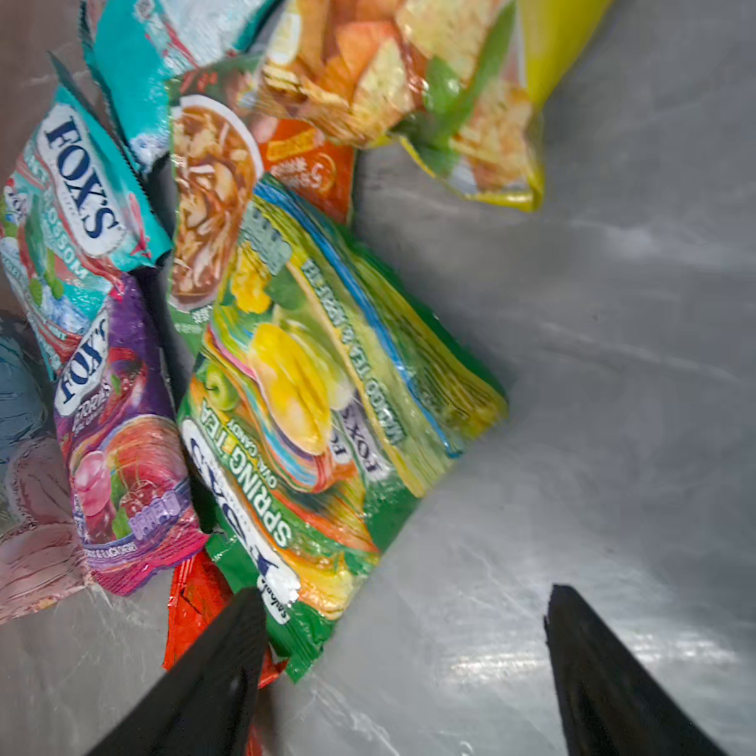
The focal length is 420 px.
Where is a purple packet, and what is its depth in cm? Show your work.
Position in the image: (118, 434)
Endpoints: (90, 326), (152, 573)
Span in the image = √((152 - 90)² + (573 - 326)²) = 255 px
Actual span ≈ 14.1 cm
Depth = focal length × actual span / span in the image = 420 × 14.1 / 255 = 23.2 cm
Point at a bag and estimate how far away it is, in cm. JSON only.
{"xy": [441, 74], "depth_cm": 12.1}
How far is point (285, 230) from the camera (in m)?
0.161
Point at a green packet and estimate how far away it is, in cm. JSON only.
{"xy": [336, 405], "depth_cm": 15.0}
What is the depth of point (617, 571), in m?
0.130
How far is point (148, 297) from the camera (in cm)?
26.3
